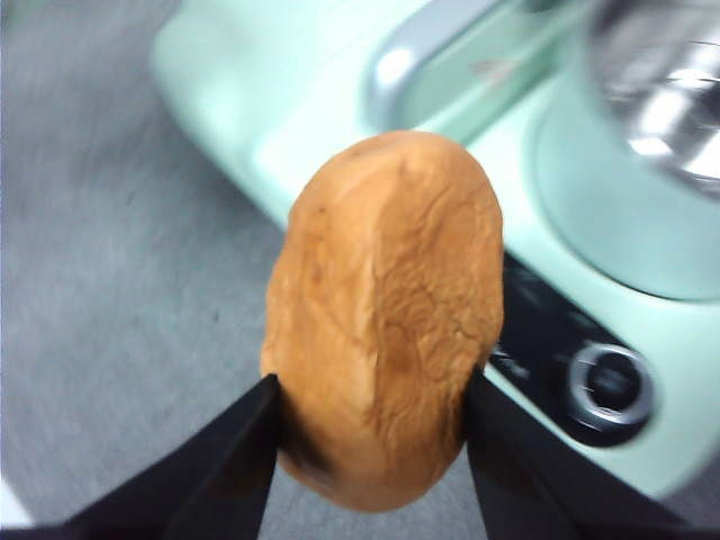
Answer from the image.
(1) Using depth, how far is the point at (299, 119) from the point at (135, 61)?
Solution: About 229 mm apart.
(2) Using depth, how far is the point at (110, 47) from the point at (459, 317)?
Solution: About 428 mm apart.
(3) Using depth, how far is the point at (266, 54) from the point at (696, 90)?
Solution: About 224 mm apart.
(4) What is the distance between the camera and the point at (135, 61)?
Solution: I'd say 406 mm.
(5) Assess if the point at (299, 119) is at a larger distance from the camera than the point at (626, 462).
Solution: Yes.
